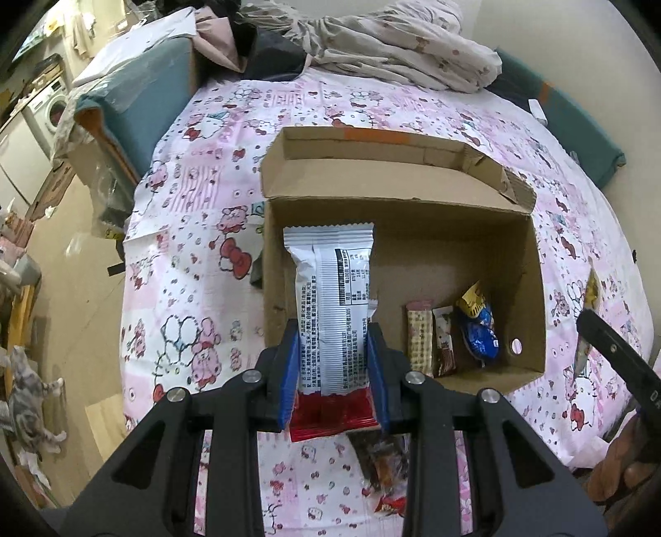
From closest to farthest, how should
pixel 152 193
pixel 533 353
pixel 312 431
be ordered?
pixel 312 431
pixel 533 353
pixel 152 193

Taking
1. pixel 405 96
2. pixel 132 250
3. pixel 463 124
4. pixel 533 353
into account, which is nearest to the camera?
pixel 533 353

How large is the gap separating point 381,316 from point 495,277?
16.5 cm

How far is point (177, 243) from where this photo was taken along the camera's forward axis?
319mm

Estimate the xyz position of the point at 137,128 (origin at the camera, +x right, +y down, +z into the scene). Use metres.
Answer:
(-0.345, -0.241, 0.303)

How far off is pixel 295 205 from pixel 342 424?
0.163 m

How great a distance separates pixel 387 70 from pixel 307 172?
703mm

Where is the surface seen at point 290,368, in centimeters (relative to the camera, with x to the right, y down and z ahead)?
(-1.5, 3.8, 8.6)

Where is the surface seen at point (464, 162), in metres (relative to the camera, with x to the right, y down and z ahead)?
(0.214, -0.165, 0.350)

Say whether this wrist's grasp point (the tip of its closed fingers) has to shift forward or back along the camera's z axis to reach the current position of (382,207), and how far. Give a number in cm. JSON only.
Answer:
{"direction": "forward", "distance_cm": 8.4}

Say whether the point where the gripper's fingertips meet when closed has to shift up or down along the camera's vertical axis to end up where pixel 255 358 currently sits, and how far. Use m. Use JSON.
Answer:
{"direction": "down", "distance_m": 0.071}

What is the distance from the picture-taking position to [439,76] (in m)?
0.670

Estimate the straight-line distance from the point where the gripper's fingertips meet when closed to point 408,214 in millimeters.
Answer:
147

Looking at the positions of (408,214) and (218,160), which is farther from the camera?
(218,160)

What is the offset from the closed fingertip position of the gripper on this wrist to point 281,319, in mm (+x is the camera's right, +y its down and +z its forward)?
(-50, 19, 113)

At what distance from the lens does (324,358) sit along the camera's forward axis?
0.107m

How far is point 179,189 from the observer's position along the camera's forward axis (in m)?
0.370

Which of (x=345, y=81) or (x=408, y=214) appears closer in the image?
(x=408, y=214)

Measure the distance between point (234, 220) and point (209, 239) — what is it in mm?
46

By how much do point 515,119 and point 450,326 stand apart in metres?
0.945

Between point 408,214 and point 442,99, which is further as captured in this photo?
point 442,99

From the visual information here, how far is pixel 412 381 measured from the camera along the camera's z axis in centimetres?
7.5

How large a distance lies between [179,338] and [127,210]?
17.01 inches

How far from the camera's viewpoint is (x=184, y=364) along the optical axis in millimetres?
248

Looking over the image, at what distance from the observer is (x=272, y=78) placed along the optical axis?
0.608 meters

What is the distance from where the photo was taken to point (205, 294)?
293 millimetres

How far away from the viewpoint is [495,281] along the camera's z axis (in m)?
0.287
